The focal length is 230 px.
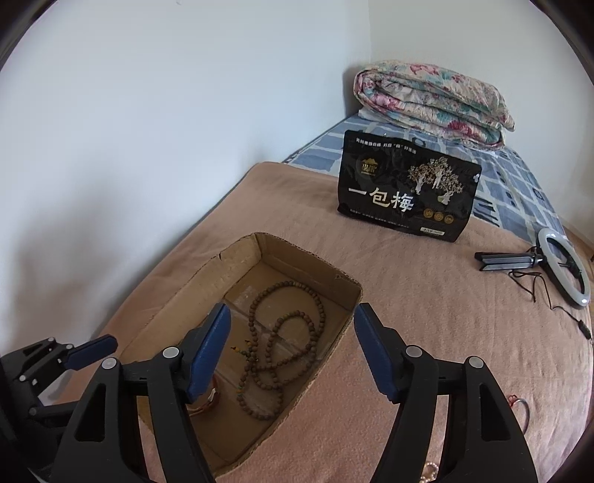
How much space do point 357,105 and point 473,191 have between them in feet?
3.23

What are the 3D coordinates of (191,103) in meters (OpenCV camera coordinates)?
(-0.178, -0.253, 0.315)

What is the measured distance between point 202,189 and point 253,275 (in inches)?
8.69

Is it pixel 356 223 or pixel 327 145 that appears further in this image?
pixel 327 145

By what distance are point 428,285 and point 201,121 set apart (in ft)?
1.55

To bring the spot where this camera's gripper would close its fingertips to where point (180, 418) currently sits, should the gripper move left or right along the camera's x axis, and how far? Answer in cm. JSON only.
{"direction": "left", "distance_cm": 3.2}

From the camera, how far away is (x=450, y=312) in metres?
0.26

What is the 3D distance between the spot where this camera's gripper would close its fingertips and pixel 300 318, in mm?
151

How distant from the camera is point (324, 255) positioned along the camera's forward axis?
0.35m

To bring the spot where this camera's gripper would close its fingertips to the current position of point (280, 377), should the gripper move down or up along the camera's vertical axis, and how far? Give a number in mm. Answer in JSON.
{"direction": "down", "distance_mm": 106}

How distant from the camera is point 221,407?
0.651 ft

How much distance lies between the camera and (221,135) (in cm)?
40.9

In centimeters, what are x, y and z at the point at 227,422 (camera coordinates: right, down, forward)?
(-7.0, 19.0, 18.7)

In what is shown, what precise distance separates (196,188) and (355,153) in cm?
29.8

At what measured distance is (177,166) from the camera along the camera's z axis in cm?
34.9

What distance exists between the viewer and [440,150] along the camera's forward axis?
0.66m

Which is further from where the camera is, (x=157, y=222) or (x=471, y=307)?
(x=157, y=222)

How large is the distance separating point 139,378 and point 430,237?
42.7cm

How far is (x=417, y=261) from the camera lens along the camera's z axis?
1.062 feet

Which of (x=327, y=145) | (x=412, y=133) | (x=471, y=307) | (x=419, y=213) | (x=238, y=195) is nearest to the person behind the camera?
(x=471, y=307)

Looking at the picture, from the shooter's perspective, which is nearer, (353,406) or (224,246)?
(353,406)

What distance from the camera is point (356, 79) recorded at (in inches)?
28.96

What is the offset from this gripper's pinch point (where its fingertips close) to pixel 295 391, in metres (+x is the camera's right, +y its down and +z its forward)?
(0.002, 0.117, 0.080)

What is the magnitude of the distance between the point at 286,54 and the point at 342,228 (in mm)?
497

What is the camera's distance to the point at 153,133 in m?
0.28

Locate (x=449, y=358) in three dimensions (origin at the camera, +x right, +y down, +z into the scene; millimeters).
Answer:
(198, 140, 213)

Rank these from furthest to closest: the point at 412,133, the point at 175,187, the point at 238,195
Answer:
the point at 412,133 → the point at 238,195 → the point at 175,187
